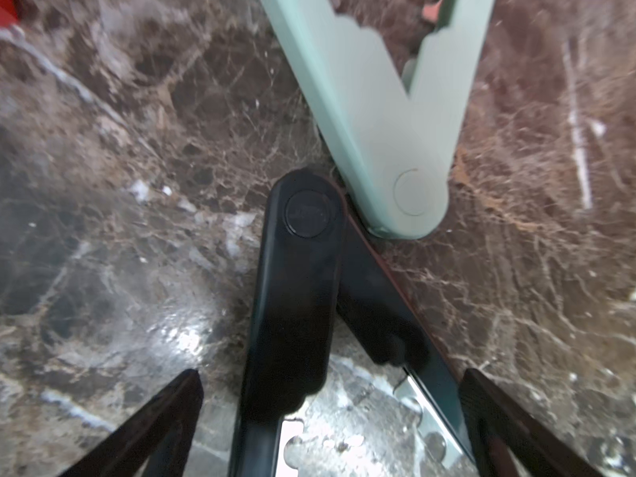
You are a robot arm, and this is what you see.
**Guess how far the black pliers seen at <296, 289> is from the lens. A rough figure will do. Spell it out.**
Ten centimetres.

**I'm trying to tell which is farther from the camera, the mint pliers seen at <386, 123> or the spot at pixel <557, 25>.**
The spot at pixel <557, 25>.

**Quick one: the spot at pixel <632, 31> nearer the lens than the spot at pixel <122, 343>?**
No.

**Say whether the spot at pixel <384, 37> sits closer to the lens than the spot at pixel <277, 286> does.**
No.

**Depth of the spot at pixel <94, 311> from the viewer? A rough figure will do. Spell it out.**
Twelve centimetres.

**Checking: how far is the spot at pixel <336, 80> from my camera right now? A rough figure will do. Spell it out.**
Ten centimetres.

